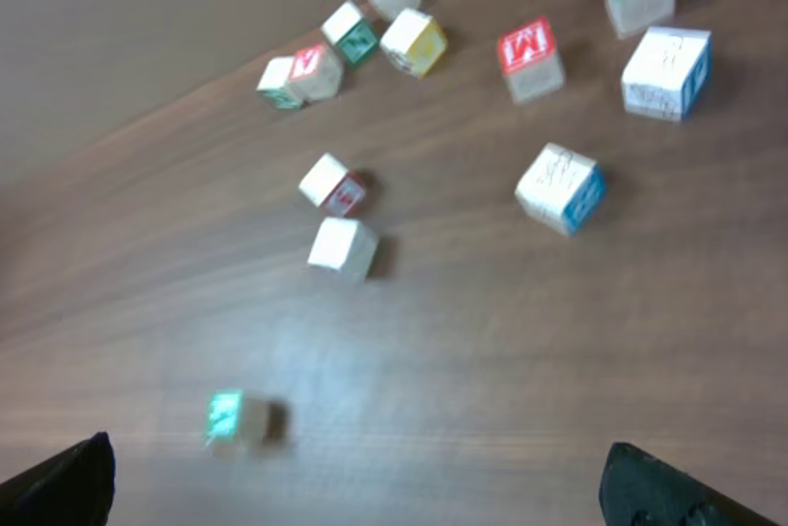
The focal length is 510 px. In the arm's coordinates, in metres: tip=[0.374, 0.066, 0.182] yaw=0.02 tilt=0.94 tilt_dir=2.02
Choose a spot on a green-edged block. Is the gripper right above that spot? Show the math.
Green-edged block: pixel (357, 46)
Going straight down, the gripper lands at: (555, 484)
Offset right in the image ≈ -0.106 m
Offset up in the image ≈ 0.333 m
Image right, in the arm's axes = (cos(yaw), sin(yaw)) = (cos(0.02), sin(0.02)) = (1.000, 0.020)
Image up, in the arm's axes = (-sin(yaw), cos(yaw)) = (-0.020, 1.000)
Move = offset right × image right + offset up × image up = -0.106 × (1.000, 0.020) + 0.333 × (-0.020, 1.000) = (-0.113, 0.331) m
New position = tip + move = (0.374, 0.066) + (-0.113, 0.331) = (0.261, 0.397) m
Length of the move = √((-0.113)² + 0.331²) = 0.350 m
Lined up (within 0.02 m)? 0.350 ≥ 0.02, so no
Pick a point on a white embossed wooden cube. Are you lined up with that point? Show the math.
White embossed wooden cube: pixel (527, 47)
Going straight down, the gripper lands at: (555, 484)
Offset right in the image ≈ 0.024 m (measured in the arm's xy plane; from this camera angle, the point appears left of the landing spot)
Offset up in the image ≈ 0.244 m
Image right, in the arm's axes = (cos(yaw), sin(yaw)) = (cos(0.02), sin(0.02)) = (1.000, 0.020)
Image up, in the arm's axes = (-sin(yaw), cos(yaw)) = (-0.020, 1.000)
Move = offset right × image right + offset up × image up = 0.024 × (1.000, 0.020) + 0.244 × (-0.020, 1.000) = (0.019, 0.244) m
New position = tip + move = (0.374, 0.066) + (0.019, 0.244) = (0.393, 0.310) m
Length of the move = √(0.019² + 0.244²) = 0.245 m
Lined up (within 0.02 m)? 0.245 ≥ 0.02, so no
